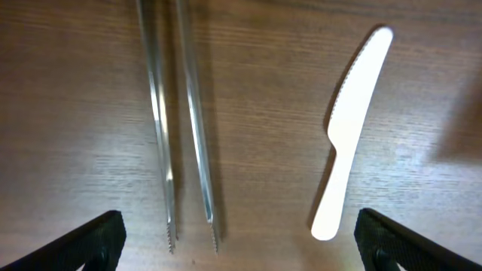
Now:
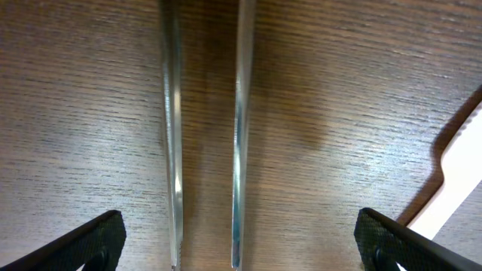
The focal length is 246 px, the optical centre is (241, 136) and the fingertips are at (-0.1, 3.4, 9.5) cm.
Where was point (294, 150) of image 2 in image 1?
[236, 135]
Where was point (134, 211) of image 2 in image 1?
[141, 186]
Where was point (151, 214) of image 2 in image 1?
[152, 188]
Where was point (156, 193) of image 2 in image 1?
[154, 171]
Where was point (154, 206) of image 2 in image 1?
[153, 181]
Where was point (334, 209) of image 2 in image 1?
[274, 177]
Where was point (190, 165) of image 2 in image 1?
[175, 149]
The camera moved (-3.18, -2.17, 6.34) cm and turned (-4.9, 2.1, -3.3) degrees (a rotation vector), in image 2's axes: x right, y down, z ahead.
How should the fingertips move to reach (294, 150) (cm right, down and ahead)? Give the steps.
Match in image 1: (236, 135)
Lens distortion: small
Without the rotation = (236, 135) rotated by (4.9, -2.1, 3.3) degrees = (228, 113)
Shift in x = 228 − 294 = -66 px
Pixels from centre = 228 − 241 = -13 px
Depth = (focal length × move right − pixels from centre × move ahead) ÷ shift = (246 × (-3.18) − (-13) × 6.34) ÷ (-66) = (-782.28 − (-82.42)) ÷ (-66) = -699.86 ÷ (-66) = 10.6 cm
Right of the camera = (x − centre x) × depth ÷ focal length = (294 − 241) × 10.6 ÷ 246 = 2.3 cm
Down from the camera = (y − centre y) × depth ÷ focal length = (150 − 136) × 10.6 ÷ 246 = 0.6 cm
Offset = (right, down, depth) − fingertips = (2.3, 0.6, 10.6) − (-0.1, 3.4, 9.5) = (2.4, -2.8, 1.1) cm
Would closing now pinch that exact spot? no
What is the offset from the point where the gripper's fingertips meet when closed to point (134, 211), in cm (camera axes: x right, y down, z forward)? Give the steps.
Match in image 1: (141, 186)
Lens distortion: small
Without the rotation = (141, 186) rotated by (4.9, -2.1, 3.3) degrees = (130, 159)
Shift in y = 159 − 211 = -52 px
Pixels from centre = 159 − 136 = 23 px
Depth = (focal length × move down − pixels from centre × move ahead) ÷ shift = (246 × (-2.17) − 23 × 6.34) ÷ (-52) = (-533.82 − 145.82) ÷ (-52) = -679.64 ÷ (-52) = 13.1 cm
Right of the camera = (x − centre x) × depth ÷ focal length = (134 − 241) × 13.1 ÷ 246 = -5.7 cm
Down from the camera = (y − centre y) × depth ÷ focal length = (211 − 136) × 13.1 ÷ 246 = 4.0 cm
Offset = (right, down, depth) − fingertips = (-5.7, 4.0, 13.1) − (-0.1, 3.4, 9.5) = (-5.6, 0.6, 3.6) cm
Would closing now pinch that exact spot? no
